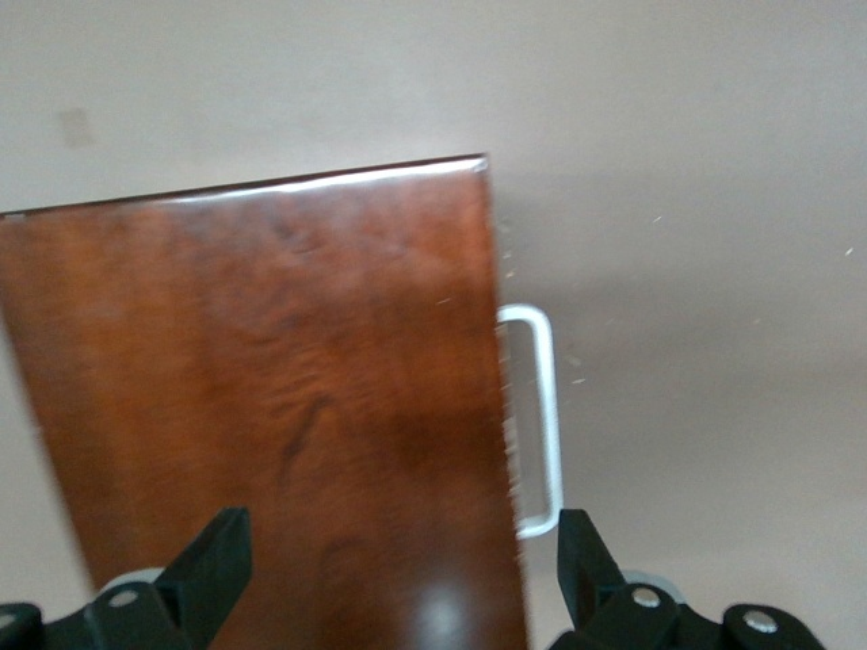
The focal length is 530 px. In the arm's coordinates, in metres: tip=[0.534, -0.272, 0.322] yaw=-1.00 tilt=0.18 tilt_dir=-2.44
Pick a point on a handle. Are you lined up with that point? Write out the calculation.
Handle: at (537, 524)
Going straight down, the gripper lands at: (412, 385)
Error right in the picture: about 0.118 m
Error up in the picture: about -0.237 m
Picture right, in the arm's axes = (cos(yaw), sin(yaw)) = (cos(-1.00), sin(-1.00)) = (0.540, -0.841)
Picture up, in the arm's axes = (-sin(yaw), cos(yaw)) = (0.841, 0.540)
Move = error right * picture right + error up * picture up = 0.118 * (0.540, -0.841) + (-0.237) * (0.841, 0.540) = (-0.136, -0.227) m
Goal = tip + move = (0.534, -0.272) + (-0.136, -0.227) = (0.398, -0.499) m
Length of the move = sqrt((-0.136)^2 + (-0.227)^2) = 0.265 m
Lined up (within 0.02 m)? 0.265 >= 0.02, so no
